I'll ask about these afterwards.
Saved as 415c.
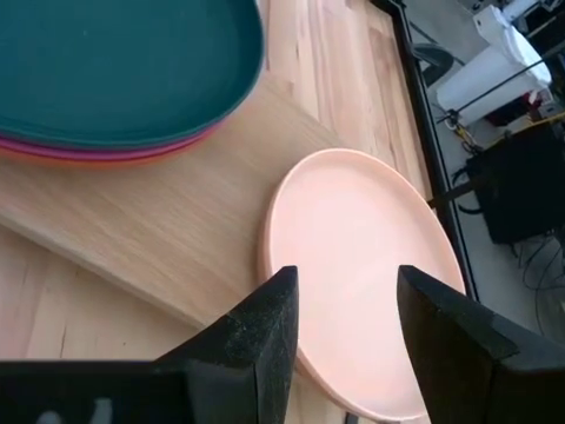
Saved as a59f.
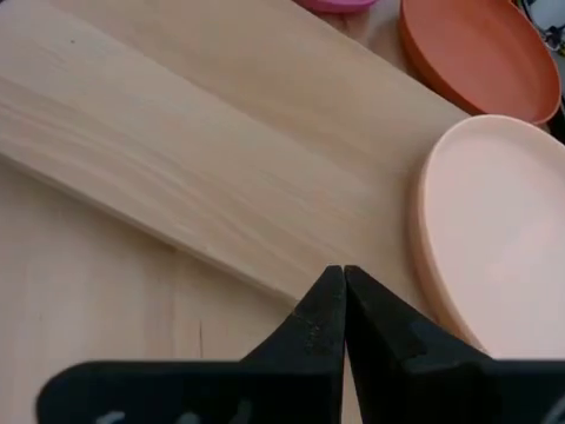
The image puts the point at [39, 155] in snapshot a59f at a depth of 18 centimetres.
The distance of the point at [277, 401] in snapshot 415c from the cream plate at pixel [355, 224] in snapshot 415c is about 22 centimetres.
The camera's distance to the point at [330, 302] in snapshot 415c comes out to 24 centimetres.
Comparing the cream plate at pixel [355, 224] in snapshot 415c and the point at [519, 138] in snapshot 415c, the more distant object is the point at [519, 138] in snapshot 415c.
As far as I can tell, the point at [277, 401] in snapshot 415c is 7 centimetres from the camera.
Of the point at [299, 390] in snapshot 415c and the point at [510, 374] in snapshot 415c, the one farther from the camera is the point at [299, 390] in snapshot 415c.
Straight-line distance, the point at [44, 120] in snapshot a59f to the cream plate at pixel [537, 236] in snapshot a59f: 30 centimetres.
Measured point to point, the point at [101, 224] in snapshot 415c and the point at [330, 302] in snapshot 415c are 14 centimetres apart.
